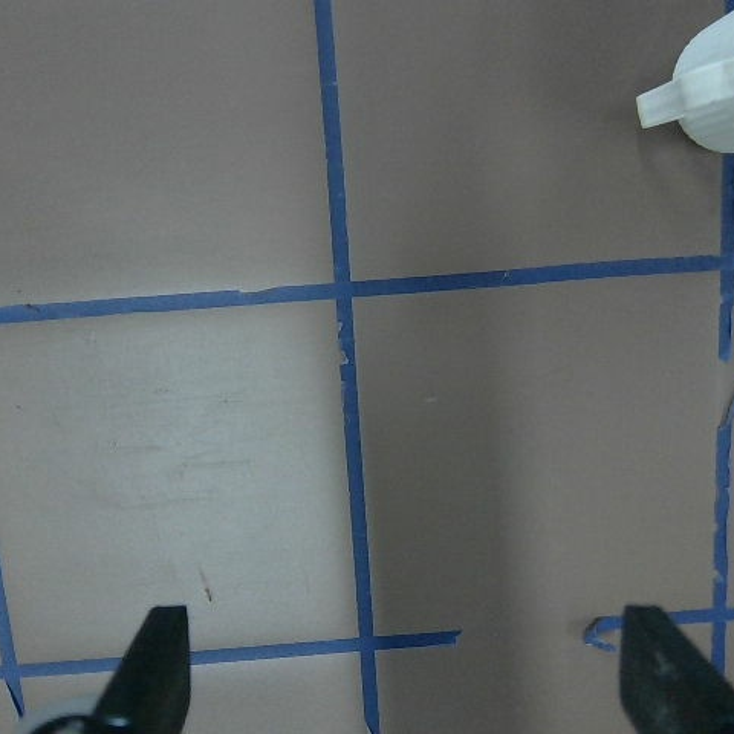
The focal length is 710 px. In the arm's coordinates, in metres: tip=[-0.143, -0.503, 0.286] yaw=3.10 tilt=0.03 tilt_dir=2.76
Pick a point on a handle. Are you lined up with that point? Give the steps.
Handle: at (724, 80)
Going straight down, the gripper lands at: (355, 403)
Offset right in the image ≈ 0.180 m
Offset up in the image ≈ 0.170 m
Image right, in the arm's axes = (cos(yaw), sin(yaw)) = (cos(3.10), sin(3.10)) = (-0.999, 0.042)
Image up, in the arm's axes = (-sin(yaw), cos(yaw)) = (-0.042, -0.999)
Move = offset right × image right + offset up × image up = 0.180 × (-0.999, 0.042) + 0.170 × (-0.042, -0.999) = (-0.187, -0.162) m
New position = tip + move = (-0.143, -0.503) + (-0.187, -0.162) = (-0.330, -0.665) m
Length of the move = √((-0.187)² + (-0.162)²) = 0.247 m
Lined up (within 0.02 m)? 0.247 ≥ 0.02, so no
